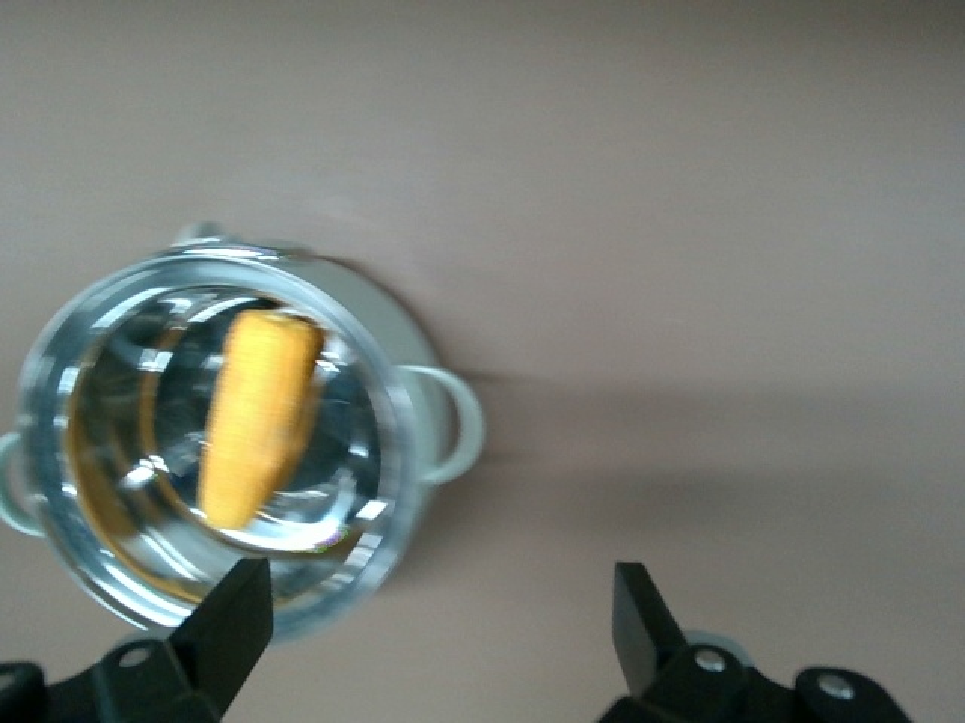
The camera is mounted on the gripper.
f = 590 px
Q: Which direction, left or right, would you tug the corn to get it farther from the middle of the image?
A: Left.
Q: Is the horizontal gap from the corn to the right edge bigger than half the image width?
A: Yes.
